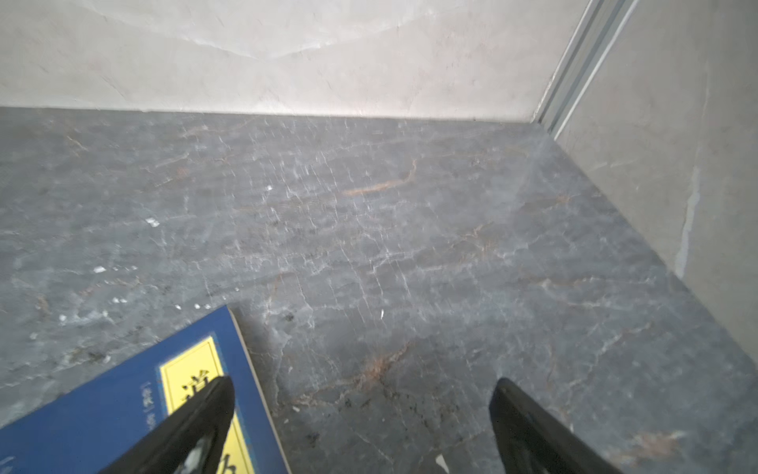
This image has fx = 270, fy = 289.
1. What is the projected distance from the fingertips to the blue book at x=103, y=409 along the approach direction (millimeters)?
around 28 mm
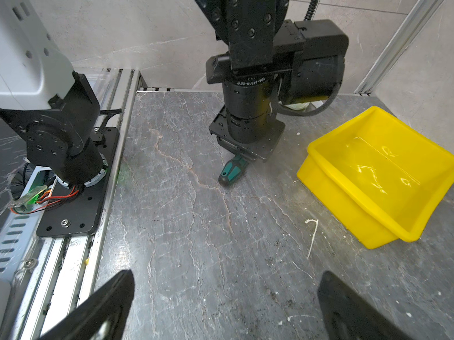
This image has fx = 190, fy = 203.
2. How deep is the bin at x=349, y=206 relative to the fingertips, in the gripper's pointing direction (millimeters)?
around 173 mm
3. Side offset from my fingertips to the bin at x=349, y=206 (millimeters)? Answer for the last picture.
right 186 mm
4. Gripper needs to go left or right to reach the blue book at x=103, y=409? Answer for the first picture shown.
left
